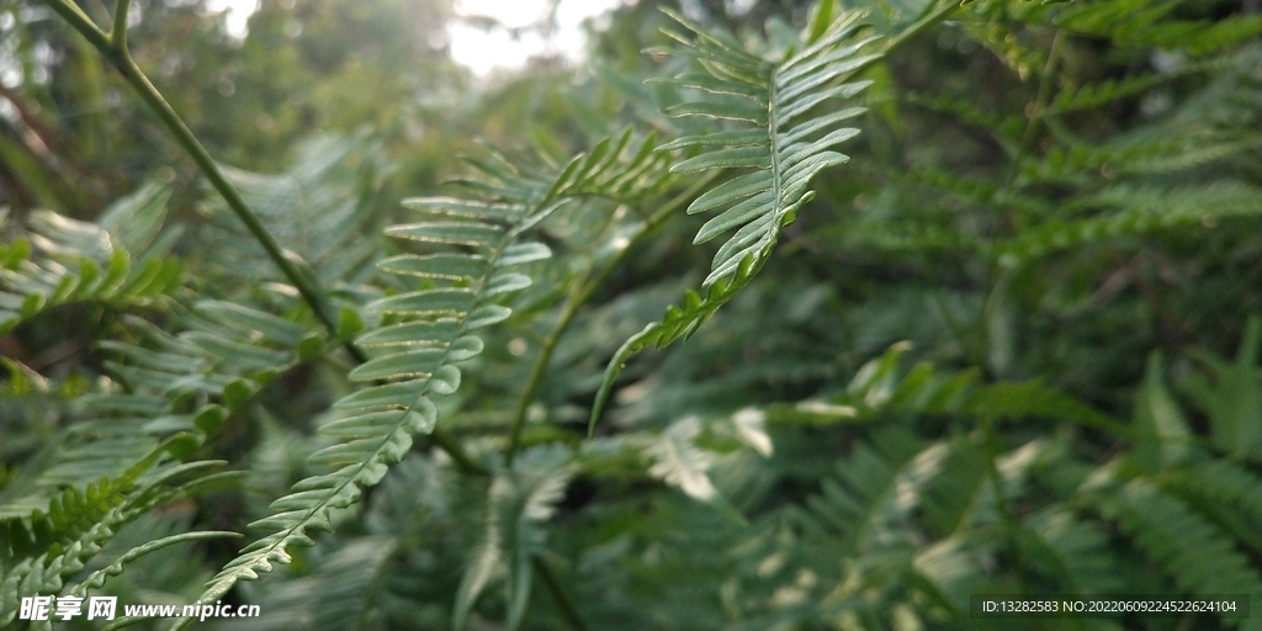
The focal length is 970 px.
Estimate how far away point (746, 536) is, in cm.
39.0
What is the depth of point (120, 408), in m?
0.277
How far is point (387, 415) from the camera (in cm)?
21.3
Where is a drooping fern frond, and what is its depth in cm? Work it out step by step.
Pixel: (433, 328)
Edge pixels: (217, 597), (622, 136)
Apparent span = √((622 − 217)² + (597 − 136)²) = 614 px
Actual span ≈ 14.8 cm
Depth = focal length × actual span / apparent span = 970 × 14.8 / 614 = 23.4 cm
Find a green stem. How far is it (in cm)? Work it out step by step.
Pixel: (582, 300)
Edge pixels: (504, 461), (714, 170)
Apparent span = √((714 − 504)² + (461 − 170)²) = 359 px
Actual span ≈ 11.2 cm
Depth = focal length × actual span / apparent span = 970 × 11.2 / 359 = 30.3 cm
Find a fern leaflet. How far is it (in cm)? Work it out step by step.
Pixel: (752, 148)
Edge pixels: (593, 428), (843, 15)
Apparent span = √((843 − 593)² + (428 − 15)²) = 483 px
Actual span ≈ 9.9 cm
Depth = focal length × actual span / apparent span = 970 × 9.9 / 483 = 19.9 cm
